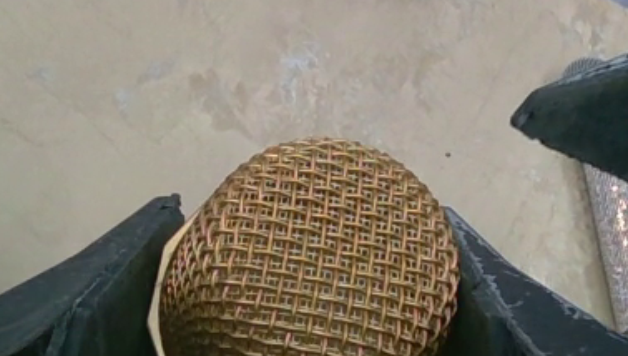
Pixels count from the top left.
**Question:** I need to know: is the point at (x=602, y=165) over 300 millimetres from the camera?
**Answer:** No.

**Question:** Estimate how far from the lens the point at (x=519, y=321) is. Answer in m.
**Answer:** 0.087 metres.

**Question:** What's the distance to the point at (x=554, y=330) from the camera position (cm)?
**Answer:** 8.4 centimetres.

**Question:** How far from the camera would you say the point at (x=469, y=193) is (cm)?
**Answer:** 59.5 centimetres.

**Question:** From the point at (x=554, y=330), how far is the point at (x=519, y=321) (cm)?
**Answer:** 0.5 centimetres.

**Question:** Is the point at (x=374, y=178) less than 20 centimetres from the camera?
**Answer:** Yes.

